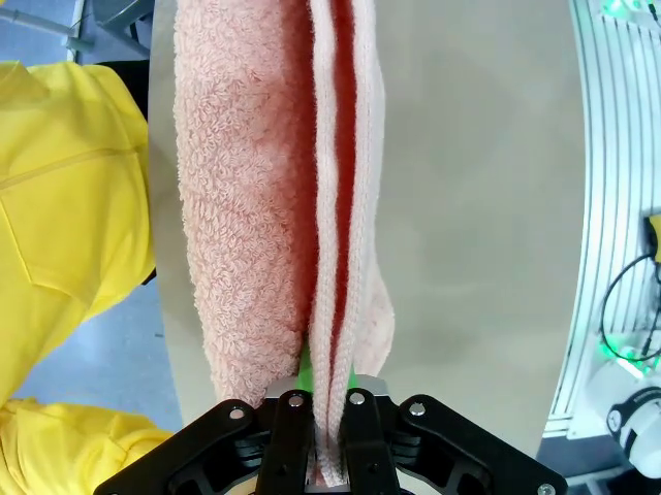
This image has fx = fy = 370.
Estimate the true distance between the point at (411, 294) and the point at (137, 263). Somewhere around 401 millimeters.
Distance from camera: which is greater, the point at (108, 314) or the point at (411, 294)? My answer is the point at (108, 314).
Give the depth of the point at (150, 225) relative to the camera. I'd say 521 millimeters.
